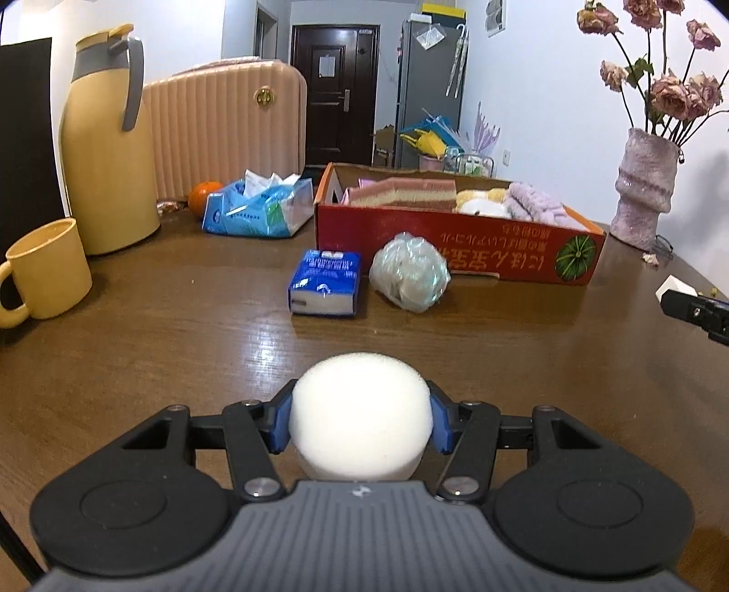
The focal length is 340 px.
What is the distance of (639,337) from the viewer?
27.5 cm

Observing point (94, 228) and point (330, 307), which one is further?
point (94, 228)

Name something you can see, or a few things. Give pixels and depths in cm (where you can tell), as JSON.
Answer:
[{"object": "blue tissue pack", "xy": [326, 283], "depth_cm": 27.0}, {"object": "yellow mug", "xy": [43, 269]}, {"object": "blue tissue bag", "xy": [260, 210], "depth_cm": 39.9}, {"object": "orange", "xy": [204, 196]}, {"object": "round white sponge", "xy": [360, 410], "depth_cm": 11.2}, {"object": "wooden table", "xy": [182, 346], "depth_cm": 23.4}]

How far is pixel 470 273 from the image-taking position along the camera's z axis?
1.165 ft

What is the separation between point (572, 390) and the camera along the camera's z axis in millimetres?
216

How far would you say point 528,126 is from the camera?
1.421 m

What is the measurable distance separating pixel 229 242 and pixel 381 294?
0.697 feet

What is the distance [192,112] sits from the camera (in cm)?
43.4

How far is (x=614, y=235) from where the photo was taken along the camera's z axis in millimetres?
568

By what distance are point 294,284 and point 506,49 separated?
219.5cm

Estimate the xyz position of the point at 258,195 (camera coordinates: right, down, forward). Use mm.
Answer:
(-133, -139, 402)

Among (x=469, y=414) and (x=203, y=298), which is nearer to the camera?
(x=469, y=414)

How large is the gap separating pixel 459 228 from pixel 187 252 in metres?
0.311

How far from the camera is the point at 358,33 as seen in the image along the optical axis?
3.509 meters

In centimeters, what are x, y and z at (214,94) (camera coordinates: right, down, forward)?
(-23.1, -32.8, 42.1)

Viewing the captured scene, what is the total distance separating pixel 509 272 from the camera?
13.55 inches

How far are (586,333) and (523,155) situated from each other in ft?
5.253

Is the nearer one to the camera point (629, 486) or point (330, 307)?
point (629, 486)
